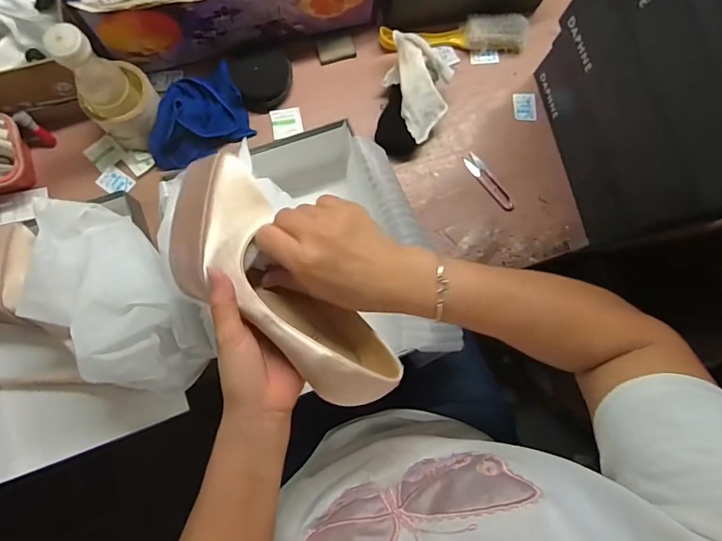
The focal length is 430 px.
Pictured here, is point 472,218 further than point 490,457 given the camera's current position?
Yes

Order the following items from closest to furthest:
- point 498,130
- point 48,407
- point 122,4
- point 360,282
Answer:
point 360,282 < point 122,4 < point 48,407 < point 498,130

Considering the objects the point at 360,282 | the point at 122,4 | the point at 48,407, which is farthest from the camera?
the point at 48,407

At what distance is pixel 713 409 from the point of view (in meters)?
0.28

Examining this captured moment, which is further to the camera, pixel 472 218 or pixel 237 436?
pixel 472 218

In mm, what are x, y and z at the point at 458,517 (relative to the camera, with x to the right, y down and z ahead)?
(64, 161, 282)

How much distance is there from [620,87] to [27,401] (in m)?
0.81

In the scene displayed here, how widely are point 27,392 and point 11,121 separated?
1.152 feet

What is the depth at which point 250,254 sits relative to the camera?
1.145ft

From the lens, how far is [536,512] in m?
0.27

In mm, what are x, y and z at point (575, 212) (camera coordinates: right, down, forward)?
(322, -88, 648)

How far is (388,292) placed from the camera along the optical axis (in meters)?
0.32

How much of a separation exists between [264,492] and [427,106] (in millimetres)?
525

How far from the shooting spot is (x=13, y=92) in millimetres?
561

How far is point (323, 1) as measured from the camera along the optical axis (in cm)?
60.3

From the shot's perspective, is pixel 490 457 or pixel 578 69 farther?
pixel 578 69

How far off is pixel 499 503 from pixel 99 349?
40.3cm

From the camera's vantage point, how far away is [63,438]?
558 millimetres

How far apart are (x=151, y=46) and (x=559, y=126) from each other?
0.58 m

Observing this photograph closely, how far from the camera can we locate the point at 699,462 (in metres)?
0.25

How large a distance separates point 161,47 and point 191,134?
0.12 metres

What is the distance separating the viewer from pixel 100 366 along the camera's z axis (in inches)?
17.76

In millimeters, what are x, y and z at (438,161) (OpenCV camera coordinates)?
(118, -167, 658)
